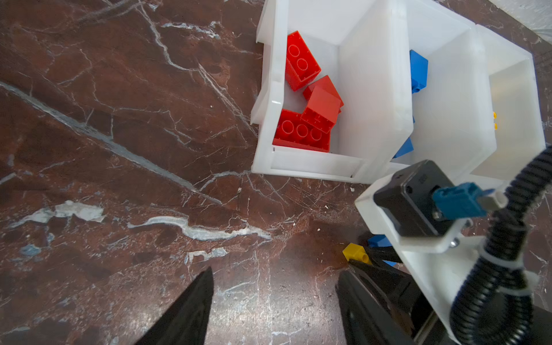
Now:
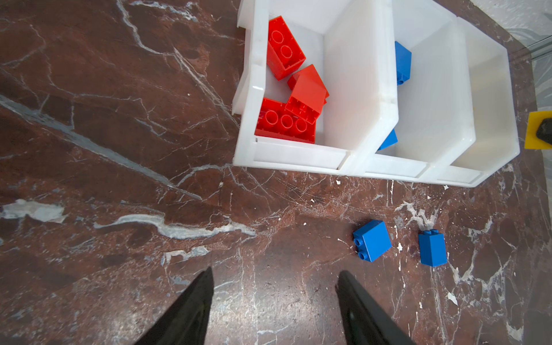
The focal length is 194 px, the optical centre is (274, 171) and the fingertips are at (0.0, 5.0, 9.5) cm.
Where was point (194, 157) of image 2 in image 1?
[215, 164]
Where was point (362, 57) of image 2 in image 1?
[376, 68]
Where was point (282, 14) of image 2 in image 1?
[298, 29]
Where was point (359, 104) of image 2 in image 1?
[374, 114]
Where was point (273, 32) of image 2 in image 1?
[290, 47]
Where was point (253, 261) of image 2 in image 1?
[268, 264]
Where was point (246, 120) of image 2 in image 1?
[265, 131]
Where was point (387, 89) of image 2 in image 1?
[402, 100]
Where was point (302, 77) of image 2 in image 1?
[317, 88]
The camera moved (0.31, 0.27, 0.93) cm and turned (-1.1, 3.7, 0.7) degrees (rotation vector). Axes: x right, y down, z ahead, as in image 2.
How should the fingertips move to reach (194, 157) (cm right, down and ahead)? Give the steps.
Same point in image 1: (215, 164)
Lens distortion: small
With the camera's turn undone = (215, 164) rotated by (1.1, -3.7, -0.7) degrees = (201, 161)
Disparity in x = 201 − 194 = 7 px, too small to triangulate
Depth by eye ≈ 17.6 cm
Right of the camera = (x − centre x) × depth ÷ focal length = (194 − 274) × 17.6 ÷ 194 = -7.3 cm
Down from the camera = (y − centre y) × depth ÷ focal length = (157 − 171) × 17.6 ÷ 194 = -1.3 cm
Offset = (right, down, depth) − fingertips = (-7.3, -1.3, 17.6) − (0.0, 5.0, 9.5) = (-7.3, -6.3, 8.1) cm
Between the fingers? no
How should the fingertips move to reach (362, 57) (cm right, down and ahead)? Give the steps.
Same point in image 1: (376, 68)
Lens distortion: small
With the camera's turn undone = (376, 68) rotated by (1.1, -3.7, -0.7) degrees = (360, 65)
Disparity in y = 65 − 57 = 8 px, too small to triangulate
Depth by eye ≈ 18.3 cm
Right of the camera ≈ 8.3 cm
Down from the camera ≈ -10.2 cm
Offset = (right, down, depth) − fingertips = (8.3, -10.2, 18.3) − (0.0, 5.0, 9.5) = (8.3, -15.2, 8.8) cm
Between the fingers? no
